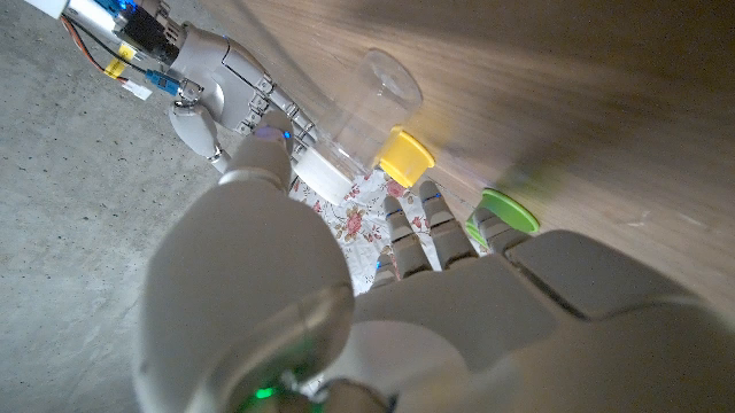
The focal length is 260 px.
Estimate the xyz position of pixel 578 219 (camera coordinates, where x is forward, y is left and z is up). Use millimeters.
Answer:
(148, -126, -3)

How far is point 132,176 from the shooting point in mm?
657

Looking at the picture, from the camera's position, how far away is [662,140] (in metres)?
0.07

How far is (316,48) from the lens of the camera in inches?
9.23

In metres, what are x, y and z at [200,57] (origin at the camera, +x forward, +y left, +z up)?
(0.284, 0.179, 0.159)

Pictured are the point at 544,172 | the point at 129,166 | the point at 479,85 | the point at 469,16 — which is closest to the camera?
the point at 469,16

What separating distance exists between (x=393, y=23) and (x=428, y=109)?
61 millimetres

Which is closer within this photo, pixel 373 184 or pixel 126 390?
pixel 373 184

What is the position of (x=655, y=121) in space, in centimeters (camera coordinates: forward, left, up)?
(7.0, -8.1, 2.4)

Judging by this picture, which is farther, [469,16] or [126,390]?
[126,390]

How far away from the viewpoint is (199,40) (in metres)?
0.28

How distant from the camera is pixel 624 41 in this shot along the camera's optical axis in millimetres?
61

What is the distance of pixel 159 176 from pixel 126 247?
22.5cm

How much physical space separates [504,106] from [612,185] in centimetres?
5.2

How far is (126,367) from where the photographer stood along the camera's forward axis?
0.94m

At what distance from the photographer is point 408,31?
116 millimetres

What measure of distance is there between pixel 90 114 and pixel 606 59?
0.83 metres

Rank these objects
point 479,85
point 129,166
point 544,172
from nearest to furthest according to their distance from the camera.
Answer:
point 479,85 < point 544,172 < point 129,166

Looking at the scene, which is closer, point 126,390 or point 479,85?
point 479,85

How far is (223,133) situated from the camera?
2.410ft

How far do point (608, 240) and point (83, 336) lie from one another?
1232 mm

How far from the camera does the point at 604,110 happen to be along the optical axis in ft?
0.26

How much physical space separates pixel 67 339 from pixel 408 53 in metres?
1.18
